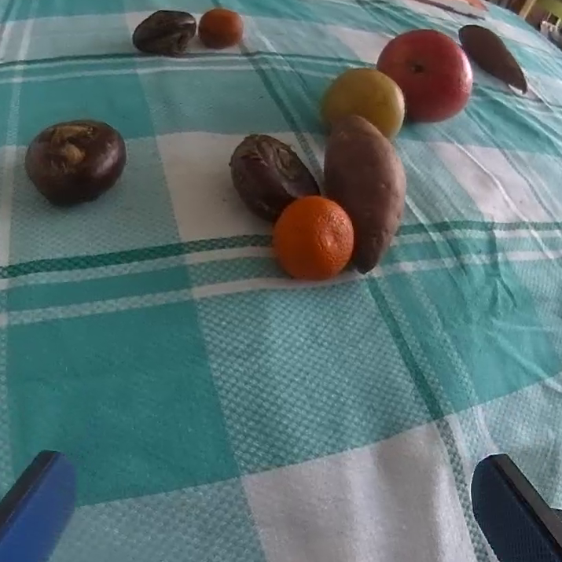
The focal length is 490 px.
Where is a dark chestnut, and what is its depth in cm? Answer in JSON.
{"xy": [73, 161], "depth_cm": 18.0}
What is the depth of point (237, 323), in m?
0.183
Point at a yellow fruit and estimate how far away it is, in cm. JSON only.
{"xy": [370, 93], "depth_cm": 24.0}
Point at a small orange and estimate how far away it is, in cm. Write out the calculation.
Position in the image: (314, 236)
Edge pixels: (313, 196), (313, 280)
Size in the image = 280 - 196 = 84 px
True size ≈ 3.4 cm
Distance = focal length · true size / size in the image = 490 · 3.4 / 84 = 19.8 cm
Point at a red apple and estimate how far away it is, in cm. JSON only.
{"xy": [427, 62], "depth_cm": 26.8}
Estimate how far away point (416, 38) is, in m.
0.268
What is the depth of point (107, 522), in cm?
13.4
